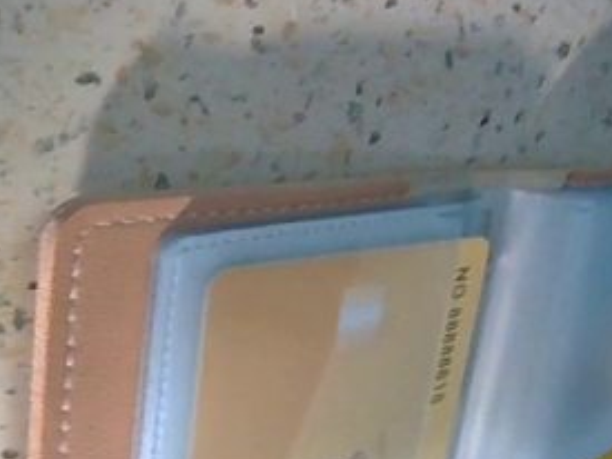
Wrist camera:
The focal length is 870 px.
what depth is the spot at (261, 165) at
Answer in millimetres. 122 millimetres.
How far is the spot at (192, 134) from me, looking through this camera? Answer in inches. 4.5 inches.
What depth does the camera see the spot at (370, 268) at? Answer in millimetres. 128 millimetres.
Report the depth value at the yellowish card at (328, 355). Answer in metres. 0.128 metres.
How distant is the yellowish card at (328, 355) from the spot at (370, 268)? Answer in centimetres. 1.4 centimetres.
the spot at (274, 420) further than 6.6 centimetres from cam Yes.
